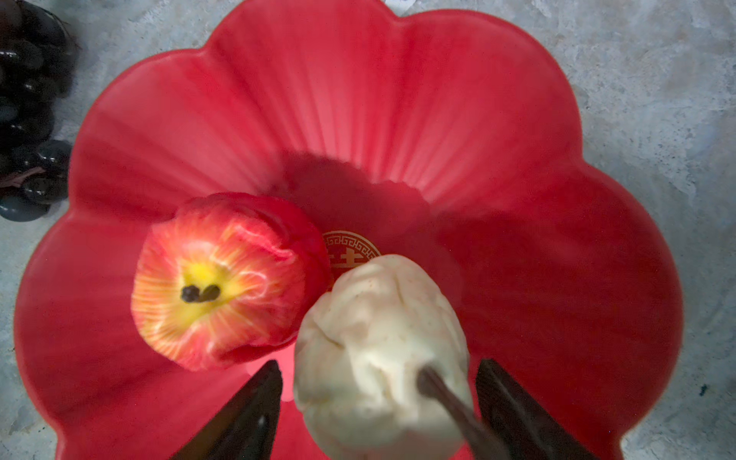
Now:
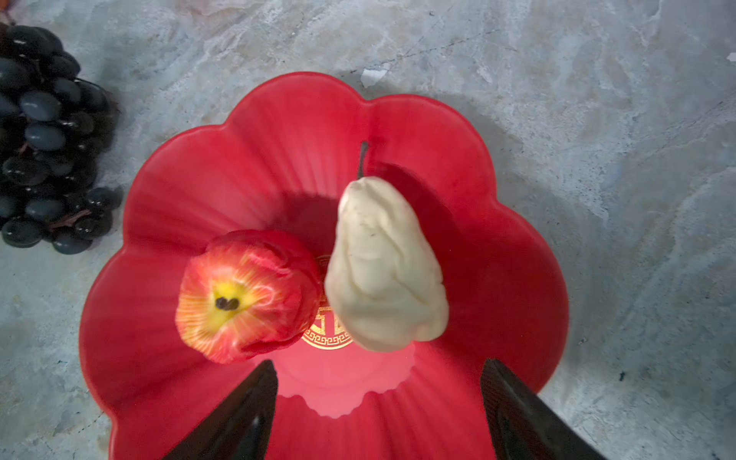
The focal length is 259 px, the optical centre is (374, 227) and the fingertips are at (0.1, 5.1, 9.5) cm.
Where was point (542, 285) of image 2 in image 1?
[641, 274]
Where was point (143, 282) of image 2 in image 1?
[100, 257]
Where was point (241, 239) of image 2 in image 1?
[225, 203]
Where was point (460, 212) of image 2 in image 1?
[523, 177]
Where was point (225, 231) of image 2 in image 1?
[205, 194]
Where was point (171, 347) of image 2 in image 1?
[132, 343]
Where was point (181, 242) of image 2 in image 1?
[147, 206]
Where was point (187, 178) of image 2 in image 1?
[154, 121]
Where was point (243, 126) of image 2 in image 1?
[229, 52]
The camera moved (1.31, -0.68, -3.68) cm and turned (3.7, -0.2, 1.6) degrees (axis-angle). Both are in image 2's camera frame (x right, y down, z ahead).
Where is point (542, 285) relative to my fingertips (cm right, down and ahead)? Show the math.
Same point in image 1: (641, 274)
Lens distortion: small
Corrected for the turn = (641, 274) rotated by (-3.7, 0.2, -1.6) degrees = (648, 284)
Disparity in x = 648 − 542 = 106 px
Pixels from centre = 648 − 374 = 274 px
Depth = (focal length × move right − pixels from centre × move ahead) ÷ disparity = (259 × 1.31 − 274 × (-3.68)) ÷ 106 = (339.29 − (-1008.32)) ÷ 106 = 1347.61 ÷ 106 = 12.7 cm
Right of the camera = (x − centre x) × depth ÷ focal length = (542 − 374) × 12.7 ÷ 259 = 8.2 cm
Down from the camera = (y − centre y) × depth ÷ focal length = (285 − 227) × 12.7 ÷ 259 = 2.8 cm
Offset = (right, down, depth) − fingertips = (8.2, 2.8, 12.7) − (0.1, 5.1, 9.5) = (8.1, -2.3, 3.2) cm
Would closing now pinch that exact spot? no
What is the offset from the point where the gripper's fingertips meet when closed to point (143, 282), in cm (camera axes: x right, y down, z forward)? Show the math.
Same point in image 1: (100, 257)
Lens distortion: small
Corrected for the turn = (100, 257) rotated by (-3.7, 0.2, -1.6) degrees = (100, 282)
Disparity in x = 100 − 143 = -43 px
Pixels from centre = 100 − 374 = -274 px
Depth = (focal length × move right − pixels from centre × move ahead) ÷ disparity = (259 × 1.31 − (-274) × (-3.68)) ÷ (-43) = (339.29 − 1008.32) ÷ (-43) = -669.03 ÷ (-43) = 15.6 cm
Right of the camera ≈ -14.0 cm
Down from the camera ≈ 3.1 cm
Offset = (right, down, depth) − fingertips = (-14.0, 3.1, 15.6) − (0.1, 5.1, 9.5) = (-14.1, -2.0, 6.1) cm
Would closing now pinch that exact spot? no
